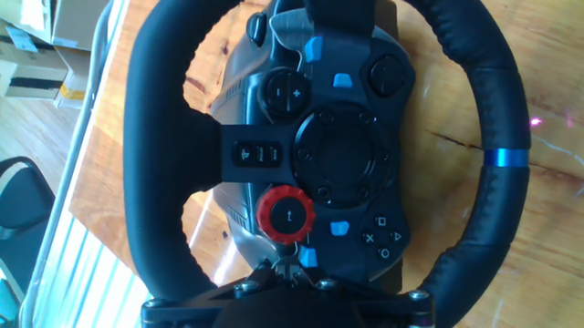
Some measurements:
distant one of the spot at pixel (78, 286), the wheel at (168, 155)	the spot at pixel (78, 286)
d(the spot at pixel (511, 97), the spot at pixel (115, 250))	22.4 in
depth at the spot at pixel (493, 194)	11.1 in
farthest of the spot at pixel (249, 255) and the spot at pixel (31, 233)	the spot at pixel (31, 233)
